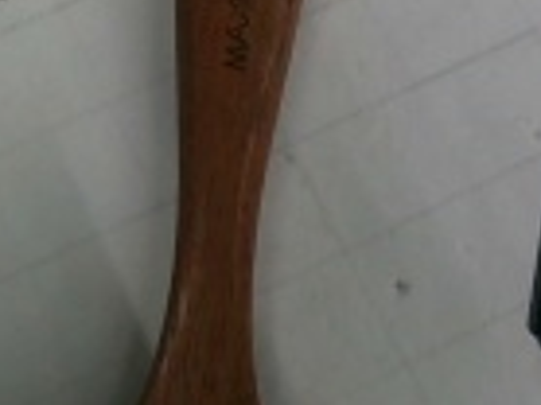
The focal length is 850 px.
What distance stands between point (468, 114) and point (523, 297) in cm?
3.1

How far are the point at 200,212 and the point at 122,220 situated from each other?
1.5cm

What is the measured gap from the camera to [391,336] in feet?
0.447

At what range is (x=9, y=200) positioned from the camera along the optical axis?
0.437 feet

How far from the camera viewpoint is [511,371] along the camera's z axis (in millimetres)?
137

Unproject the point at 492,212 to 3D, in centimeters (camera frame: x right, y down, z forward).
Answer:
(3.5, 0.1, 14.3)

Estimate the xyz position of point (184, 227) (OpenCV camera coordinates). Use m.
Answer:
(-0.013, 0.004, 0.128)

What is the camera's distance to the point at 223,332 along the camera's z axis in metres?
0.125

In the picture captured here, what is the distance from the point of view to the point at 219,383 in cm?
12.2

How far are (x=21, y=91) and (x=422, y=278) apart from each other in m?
0.072

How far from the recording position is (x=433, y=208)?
142 millimetres

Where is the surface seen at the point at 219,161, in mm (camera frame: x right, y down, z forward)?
(-8, -6, 129)

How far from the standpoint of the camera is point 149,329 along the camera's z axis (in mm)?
132

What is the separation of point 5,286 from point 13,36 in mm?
43

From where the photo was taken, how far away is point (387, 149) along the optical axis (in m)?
0.143

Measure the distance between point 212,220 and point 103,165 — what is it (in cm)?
2.3

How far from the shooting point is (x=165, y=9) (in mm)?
144

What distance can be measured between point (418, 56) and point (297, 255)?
4.0 cm
